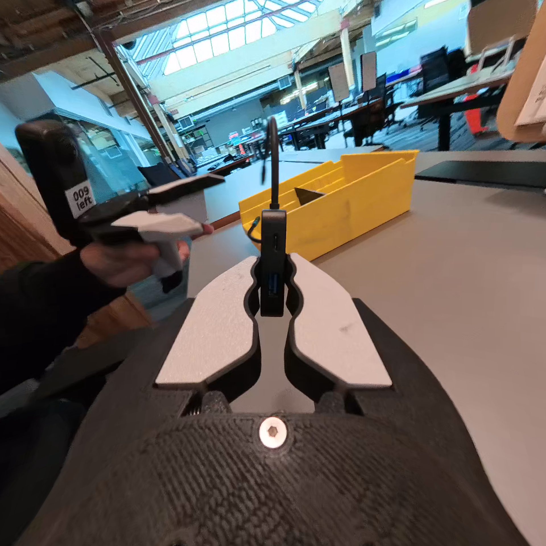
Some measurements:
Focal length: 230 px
> quick check: point 542,156 or point 119,38 closer to cam?
Options: point 542,156 | point 119,38
point 542,156
> Roughly how far is point 501,43 from point 7,329 in the actual scene?
Options: 50.9 inches | 90.6 inches | 28.6 inches | 16.1 inches
90.6 inches
> Is distance camera to point 501,43 smaller than 30 inches?
Options: No | Yes
No
